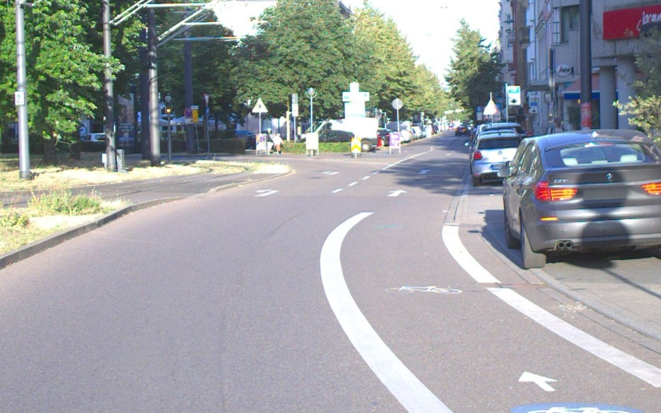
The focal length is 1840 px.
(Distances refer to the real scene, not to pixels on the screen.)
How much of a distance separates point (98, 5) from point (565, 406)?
163ft

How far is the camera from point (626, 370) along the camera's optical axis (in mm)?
12261

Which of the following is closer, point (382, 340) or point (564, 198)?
point (382, 340)

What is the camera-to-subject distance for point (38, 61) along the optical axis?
52.7 meters

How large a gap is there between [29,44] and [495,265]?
36.6 meters

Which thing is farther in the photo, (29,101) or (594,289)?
(29,101)

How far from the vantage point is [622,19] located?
2317 inches

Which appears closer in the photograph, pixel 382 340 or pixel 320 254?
pixel 382 340

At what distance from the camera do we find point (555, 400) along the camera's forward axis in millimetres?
10874

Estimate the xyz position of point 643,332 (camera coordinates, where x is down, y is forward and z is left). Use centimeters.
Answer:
(100, 1471, -249)

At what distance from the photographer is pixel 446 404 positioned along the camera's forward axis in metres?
10.6

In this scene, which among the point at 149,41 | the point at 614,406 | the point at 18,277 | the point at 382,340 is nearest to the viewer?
the point at 614,406

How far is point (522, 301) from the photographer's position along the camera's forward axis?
57.0ft

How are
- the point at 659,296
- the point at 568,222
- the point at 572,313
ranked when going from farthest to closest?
1. the point at 568,222
2. the point at 659,296
3. the point at 572,313

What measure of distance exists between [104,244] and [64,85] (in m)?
32.8

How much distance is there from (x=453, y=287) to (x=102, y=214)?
37.6ft

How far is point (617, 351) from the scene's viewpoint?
1344 cm

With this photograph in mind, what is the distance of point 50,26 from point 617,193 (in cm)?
3752

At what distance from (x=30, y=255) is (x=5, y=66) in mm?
34518

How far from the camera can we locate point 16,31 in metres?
56.5

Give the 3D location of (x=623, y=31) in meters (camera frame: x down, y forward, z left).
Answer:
(-5.54, 58.69, -9.34)

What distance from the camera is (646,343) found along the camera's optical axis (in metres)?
13.9

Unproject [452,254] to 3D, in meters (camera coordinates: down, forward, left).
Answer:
(0.60, 23.29, -1.53)
